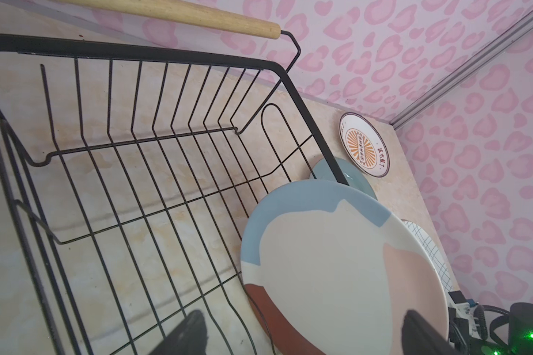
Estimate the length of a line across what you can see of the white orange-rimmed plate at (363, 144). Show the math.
Real span: about 20.0 cm
Opposite edges: (344, 114), (384, 176)
Span in the image = sqrt((384 - 344)^2 + (176 - 114)^2) = 74 px
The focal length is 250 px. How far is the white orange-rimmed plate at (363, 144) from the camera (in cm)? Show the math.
Depth = focal length * real span / span in the image = 250 * 20.0 / 74 = 67.6 cm
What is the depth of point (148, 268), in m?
0.304
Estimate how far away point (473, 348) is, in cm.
40.5
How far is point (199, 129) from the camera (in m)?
0.424
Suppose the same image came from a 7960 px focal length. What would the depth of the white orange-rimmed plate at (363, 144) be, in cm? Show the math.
Depth = focal length * real span / span in the image = 7960 * 20.0 / 74 = 2151.4 cm
